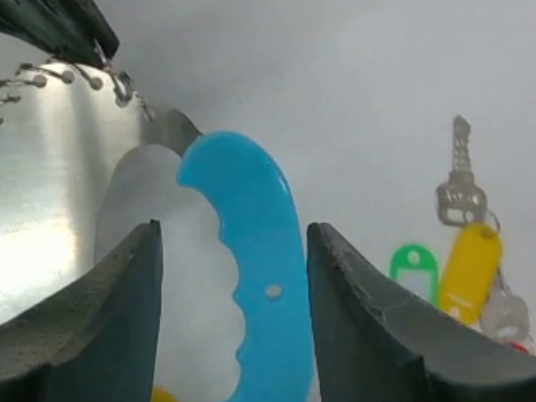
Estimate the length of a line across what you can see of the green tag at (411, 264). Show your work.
Real size ≈ 2.3 cm
Edges: (395, 254), (437, 281)
Size in the image = √((437 - 395)² + (281 - 254)²) = 50 px
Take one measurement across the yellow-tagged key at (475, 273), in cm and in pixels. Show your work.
Real size ≈ 2.3 cm
Edges: (446, 263), (493, 280)
Size in the image = √((493 - 446)² + (280 - 263)²) = 50 px
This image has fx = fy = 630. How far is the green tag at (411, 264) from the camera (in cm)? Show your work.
Depth = focal length × real size / size in the image = 630 × 2.3 / 50 = 29.0 cm
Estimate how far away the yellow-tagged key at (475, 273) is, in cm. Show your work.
Depth = focal length × real size / size in the image = 630 × 2.3 / 50 = 29.0 cm
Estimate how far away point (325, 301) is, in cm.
11.7
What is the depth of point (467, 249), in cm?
28.5
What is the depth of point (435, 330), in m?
0.09
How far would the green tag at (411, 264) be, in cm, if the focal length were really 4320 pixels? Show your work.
Depth = focal length × real size / size in the image = 4320 × 2.3 / 50 = 198.7 cm
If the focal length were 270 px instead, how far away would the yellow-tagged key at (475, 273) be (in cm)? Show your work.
Depth = focal length × real size / size in the image = 270 × 2.3 / 50 = 12.4 cm
